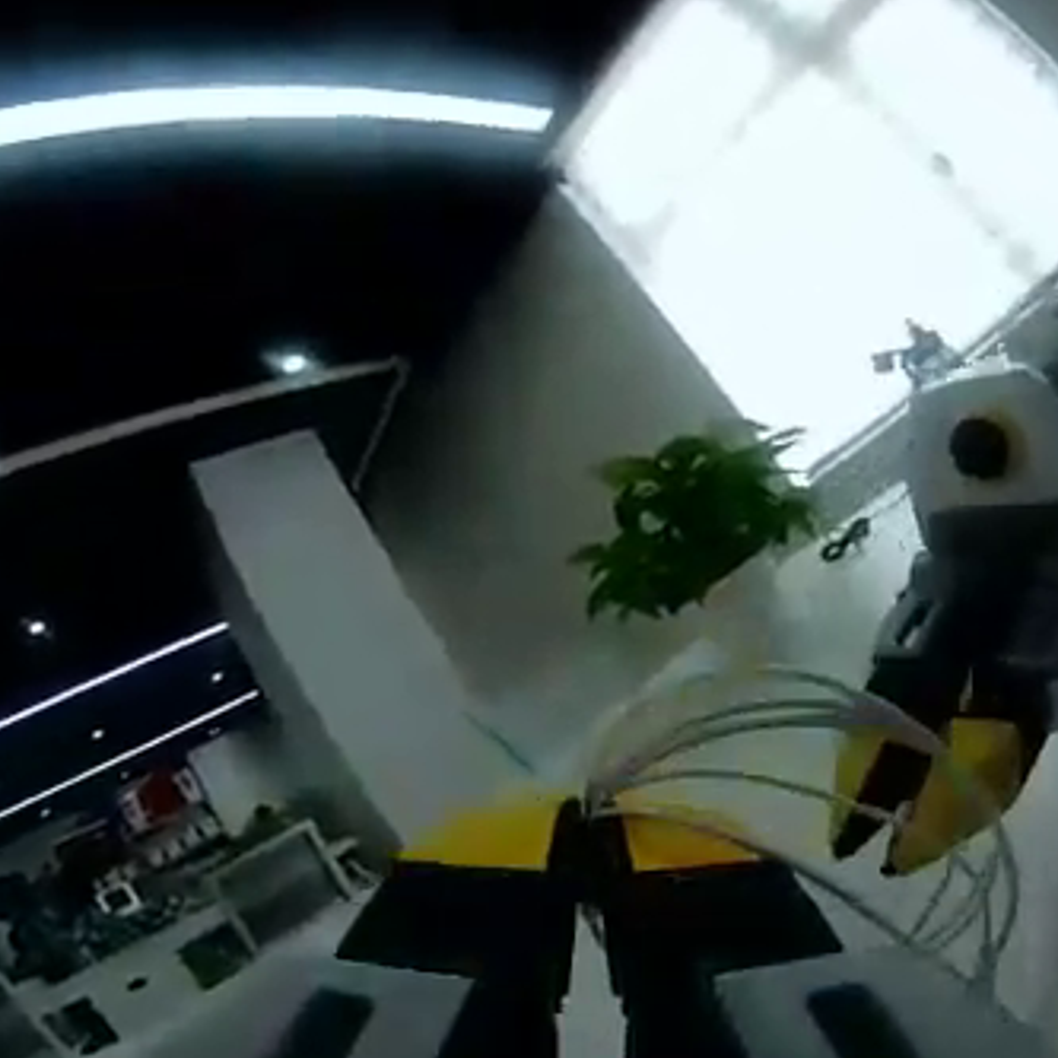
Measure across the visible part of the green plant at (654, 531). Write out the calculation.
Physical span: about 33.4 cm
Opposite edges: (574, 560), (793, 483)
Span in pixels = sqrt((793 - 574)^2 + (560 - 483)^2) = 232 px
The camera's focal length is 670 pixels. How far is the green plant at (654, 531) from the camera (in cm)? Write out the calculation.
Distance = focal length * physical span / span in pixels = 670 * 33.4 / 232 = 96.5 cm
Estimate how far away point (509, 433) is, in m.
3.196
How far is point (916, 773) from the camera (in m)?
0.161
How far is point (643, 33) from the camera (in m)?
2.109
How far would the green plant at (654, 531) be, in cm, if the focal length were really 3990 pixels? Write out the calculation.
Distance = focal length * physical span / span in pixels = 3990 * 33.4 / 232 = 574.4 cm
